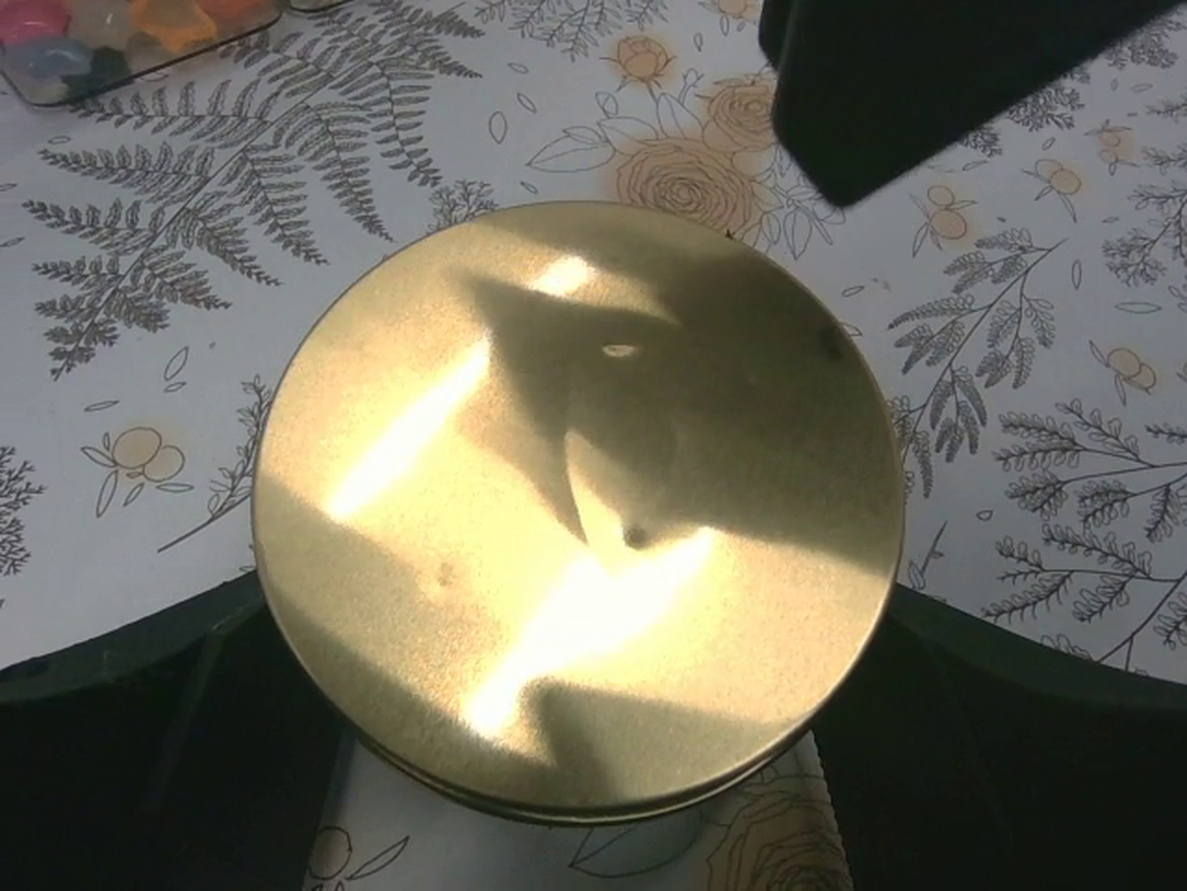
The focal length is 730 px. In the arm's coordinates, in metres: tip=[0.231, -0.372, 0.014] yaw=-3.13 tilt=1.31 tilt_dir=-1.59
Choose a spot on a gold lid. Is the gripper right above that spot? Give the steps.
Gold lid: pixel (579, 505)
Spot straight below the gripper: (572, 540)
Error right in the image ≈ -0.005 m
Error up in the image ≈ -0.015 m (as if seen from straight overhead; perspective puts the point's pixel above the landing spot)
Image right, in the arm's axes = (cos(yaw), sin(yaw)) = (cos(-3.13), sin(-3.13)) = (-1.000, -0.012)
Image up, in the arm's axes = (-sin(yaw), cos(yaw)) = (0.012, -1.000)
Move = error right * image right + error up * image up = -0.005 * (-1.000, -0.012) + (-0.015) * (0.012, -1.000) = (0.005, 0.015) m
Target = tip + move = (0.231, -0.372) + (0.005, 0.015) = (0.236, -0.357) m
Distance to move = sqrt(0.005^2 + 0.015^2) = 0.016 m
Lined up (within 0.02 m)? 0.016 < 0.02, so yes
